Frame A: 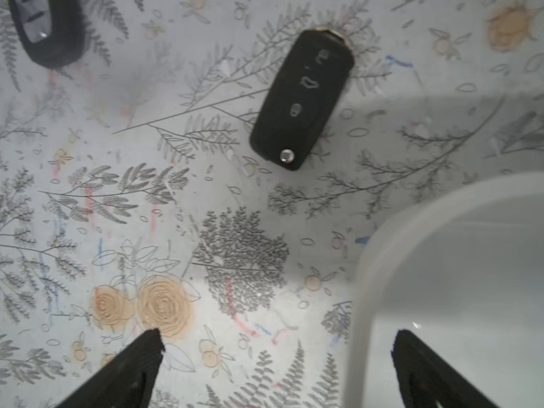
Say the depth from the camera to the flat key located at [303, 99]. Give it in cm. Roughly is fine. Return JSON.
{"value_cm": 12}

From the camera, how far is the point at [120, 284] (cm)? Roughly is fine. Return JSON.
{"value_cm": 16}

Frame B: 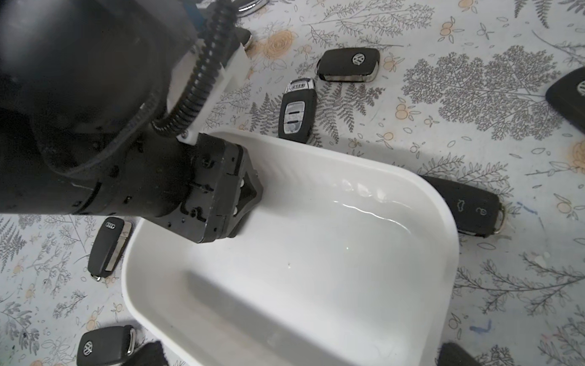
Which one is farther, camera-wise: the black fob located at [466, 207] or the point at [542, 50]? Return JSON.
{"value": "point at [542, 50]"}

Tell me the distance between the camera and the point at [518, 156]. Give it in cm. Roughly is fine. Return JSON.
{"value_cm": 22}

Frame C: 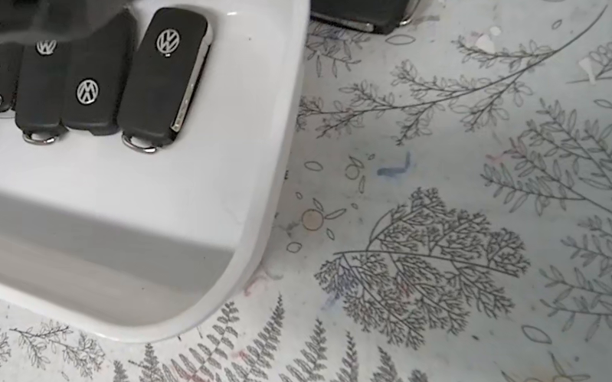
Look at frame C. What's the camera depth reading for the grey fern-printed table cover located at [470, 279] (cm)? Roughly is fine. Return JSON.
{"value_cm": 22}

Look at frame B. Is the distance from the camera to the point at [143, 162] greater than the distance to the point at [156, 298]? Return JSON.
{"value": false}

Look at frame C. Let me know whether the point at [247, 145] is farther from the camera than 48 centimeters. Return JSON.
{"value": false}

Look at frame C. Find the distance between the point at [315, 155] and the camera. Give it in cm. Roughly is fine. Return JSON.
{"value_cm": 24}

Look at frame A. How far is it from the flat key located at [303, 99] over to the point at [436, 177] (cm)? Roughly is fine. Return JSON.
{"value_cm": 8}

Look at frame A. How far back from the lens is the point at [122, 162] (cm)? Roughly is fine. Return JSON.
{"value_cm": 15}

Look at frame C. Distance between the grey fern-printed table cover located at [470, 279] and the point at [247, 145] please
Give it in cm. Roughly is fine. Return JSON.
{"value_cm": 10}

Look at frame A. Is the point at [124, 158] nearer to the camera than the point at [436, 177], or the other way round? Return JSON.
{"value": "point at [436, 177]"}

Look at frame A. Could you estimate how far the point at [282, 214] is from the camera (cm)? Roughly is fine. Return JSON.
{"value_cm": 14}

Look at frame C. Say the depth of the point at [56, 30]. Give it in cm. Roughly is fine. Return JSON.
{"value_cm": 11}

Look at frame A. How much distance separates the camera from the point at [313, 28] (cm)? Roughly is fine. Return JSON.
{"value_cm": 13}

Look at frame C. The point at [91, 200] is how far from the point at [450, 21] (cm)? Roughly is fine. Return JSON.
{"value_cm": 18}

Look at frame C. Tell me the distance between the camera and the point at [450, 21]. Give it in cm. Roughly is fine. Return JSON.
{"value_cm": 24}

